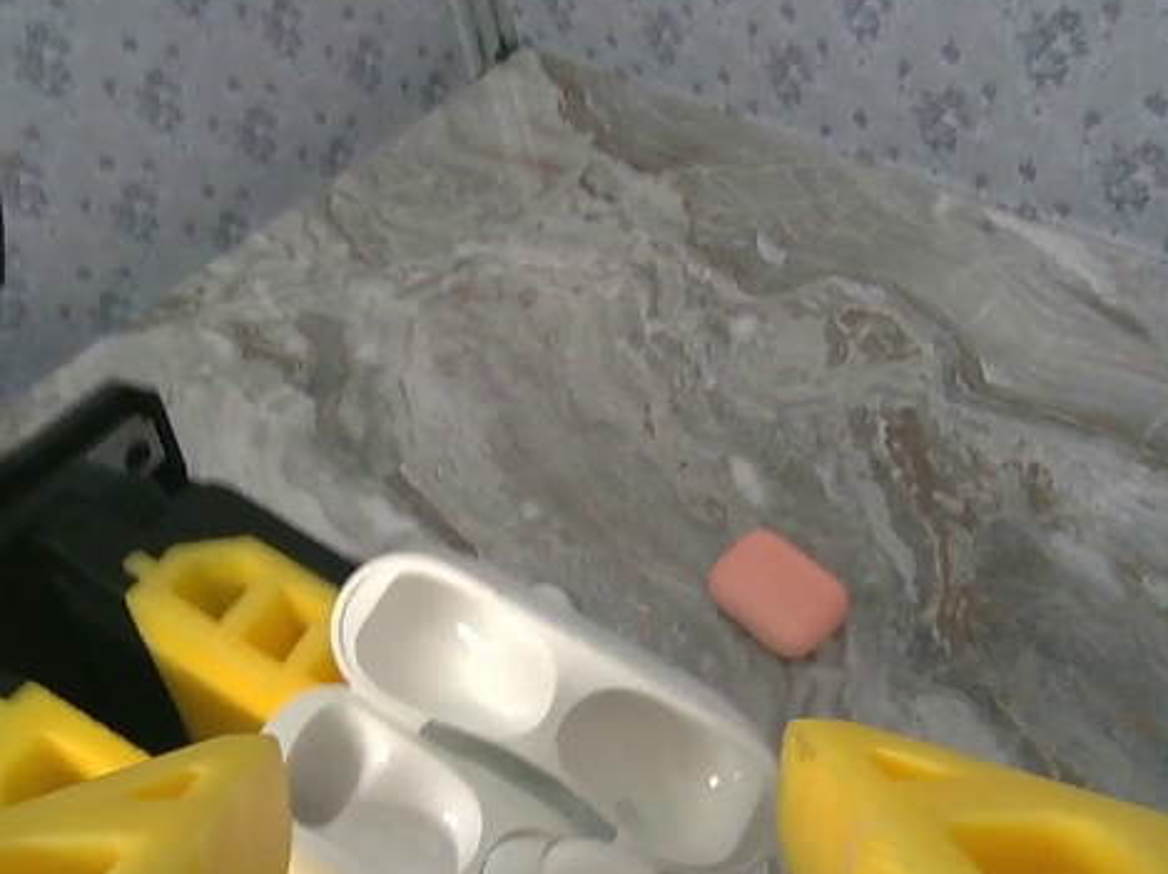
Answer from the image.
> Would a small pan to the left move the coral-pink closed case near (x=780, y=593) closer to the edge of the picture?
yes
> Would nudging the camera leftward bring the coral-pink closed case near (x=780, y=593) closer to the middle of the view?
no
